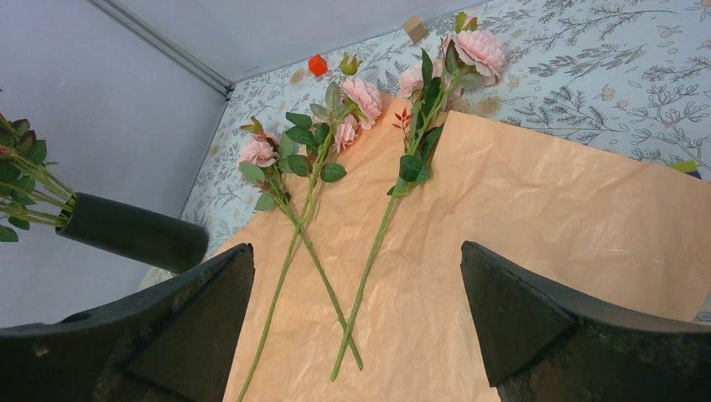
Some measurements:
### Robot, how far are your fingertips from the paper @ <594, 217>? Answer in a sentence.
I estimate 0.242 m.

